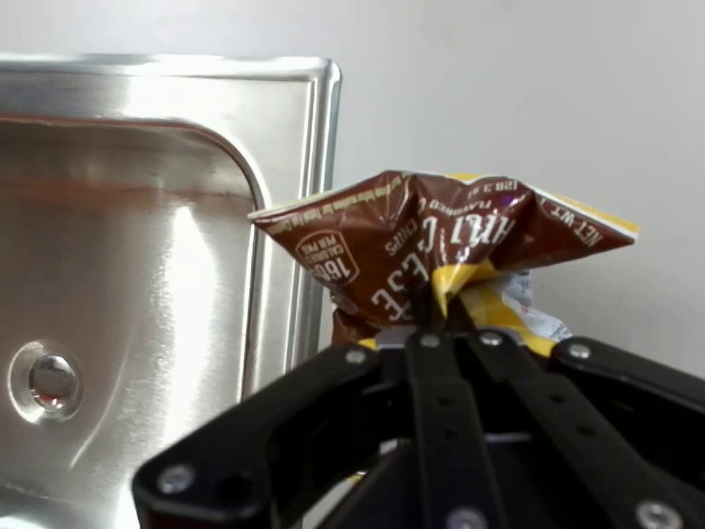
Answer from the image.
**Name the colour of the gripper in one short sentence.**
The gripper is black.

**Using depth, how far is the spot at pixel <247, 248> from the sink at <285, 131>? No need to be exact.**
0.12 m

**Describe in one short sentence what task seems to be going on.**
A gripper seems to be picking up or moving a crumpled chip bag next to a sink.

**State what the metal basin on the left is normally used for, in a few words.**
Washing things and draining water

**Compared with the spot at pixel <247, 248>, is the sink at <285, 131> closer to the camera?**
yes

**does the spot at pixel <344, 352> sit closer to the lens than the spot at pixel <75, 275> does**
yes

